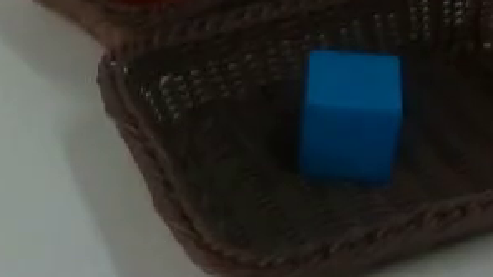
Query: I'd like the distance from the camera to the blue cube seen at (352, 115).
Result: 52.7cm
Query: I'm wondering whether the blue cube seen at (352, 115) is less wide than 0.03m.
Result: no
